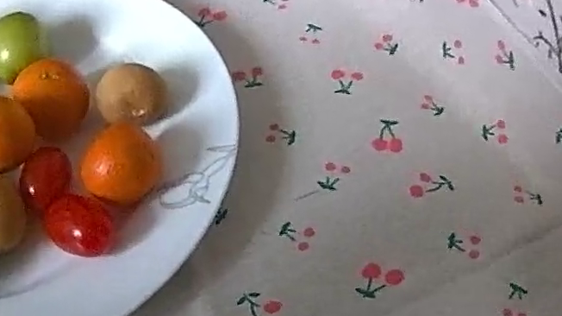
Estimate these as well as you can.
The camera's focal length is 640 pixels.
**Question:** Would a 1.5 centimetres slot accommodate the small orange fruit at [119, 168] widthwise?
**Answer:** no

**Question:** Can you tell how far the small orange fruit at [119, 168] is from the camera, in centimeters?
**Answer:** 22.4 centimetres

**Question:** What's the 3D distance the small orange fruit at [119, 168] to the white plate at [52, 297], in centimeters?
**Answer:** 5.1 centimetres

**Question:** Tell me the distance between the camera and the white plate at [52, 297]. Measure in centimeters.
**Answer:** 21.4 centimetres

